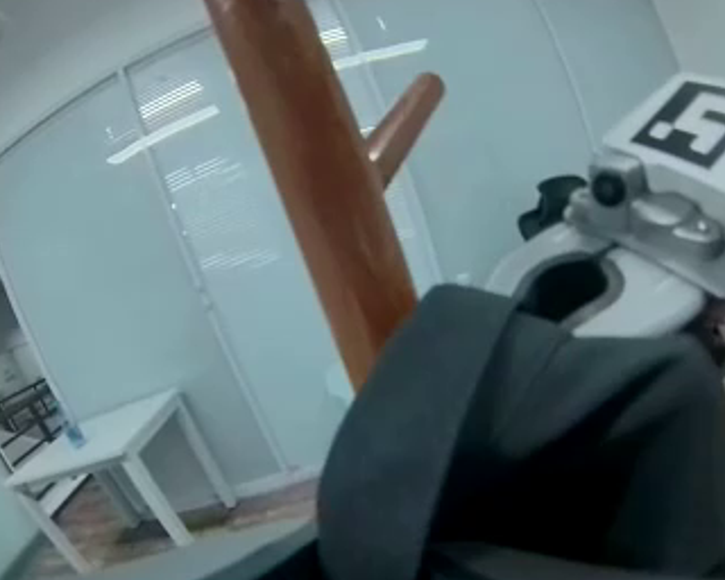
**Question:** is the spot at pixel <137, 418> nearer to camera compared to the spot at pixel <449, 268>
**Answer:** Yes.

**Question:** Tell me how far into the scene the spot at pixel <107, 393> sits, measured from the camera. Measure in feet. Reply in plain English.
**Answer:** Depth: 5.1 feet.

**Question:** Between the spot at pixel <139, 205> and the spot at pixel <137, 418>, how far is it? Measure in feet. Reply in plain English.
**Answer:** I get 3.4 feet.

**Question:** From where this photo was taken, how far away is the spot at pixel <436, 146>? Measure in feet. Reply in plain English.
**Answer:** I'd say 5.5 feet.

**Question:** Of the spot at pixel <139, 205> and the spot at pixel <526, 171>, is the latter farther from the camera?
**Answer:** Yes.

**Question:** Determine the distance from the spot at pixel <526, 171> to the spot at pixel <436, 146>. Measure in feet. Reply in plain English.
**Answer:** I'd say 1.7 feet.

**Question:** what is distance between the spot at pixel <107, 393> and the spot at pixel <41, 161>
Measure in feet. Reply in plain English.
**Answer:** They're about 4.4 feet apart.

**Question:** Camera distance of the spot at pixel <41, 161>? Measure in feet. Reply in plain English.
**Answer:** It's 4.6 feet away.

